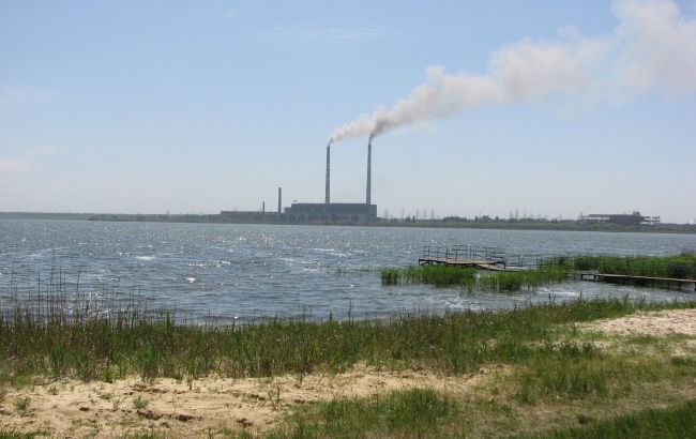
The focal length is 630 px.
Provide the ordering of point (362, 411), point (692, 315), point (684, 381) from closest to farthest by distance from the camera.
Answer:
point (362, 411) → point (684, 381) → point (692, 315)

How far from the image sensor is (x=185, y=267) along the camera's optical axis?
5897cm

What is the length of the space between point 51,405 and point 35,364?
10.9ft

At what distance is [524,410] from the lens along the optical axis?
1060 cm

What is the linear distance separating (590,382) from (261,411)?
20.3ft

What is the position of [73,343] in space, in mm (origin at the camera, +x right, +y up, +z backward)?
(-6665, -3001, -15352)

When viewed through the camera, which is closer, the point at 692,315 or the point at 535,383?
the point at 535,383

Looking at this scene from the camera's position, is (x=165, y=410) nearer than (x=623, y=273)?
Yes

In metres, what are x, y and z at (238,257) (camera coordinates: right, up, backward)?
(-13.62, -4.72, -78.50)

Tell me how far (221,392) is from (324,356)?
11.1 feet

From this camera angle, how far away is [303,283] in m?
45.6

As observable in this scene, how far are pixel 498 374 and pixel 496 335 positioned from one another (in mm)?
4885

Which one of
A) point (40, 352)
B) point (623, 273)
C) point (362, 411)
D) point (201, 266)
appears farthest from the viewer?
point (201, 266)

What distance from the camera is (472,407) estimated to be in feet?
35.2

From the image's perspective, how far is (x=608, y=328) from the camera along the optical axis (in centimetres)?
1984

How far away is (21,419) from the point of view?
10.1 metres

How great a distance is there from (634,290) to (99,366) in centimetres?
3797

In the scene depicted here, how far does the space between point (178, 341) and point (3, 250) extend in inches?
2739

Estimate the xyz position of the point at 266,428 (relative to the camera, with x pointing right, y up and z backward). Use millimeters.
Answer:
(-1279, -3268, -9875)

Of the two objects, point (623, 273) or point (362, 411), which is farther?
point (623, 273)

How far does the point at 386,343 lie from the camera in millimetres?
16344

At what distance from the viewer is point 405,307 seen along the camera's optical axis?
32.1 metres

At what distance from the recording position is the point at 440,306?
32531mm
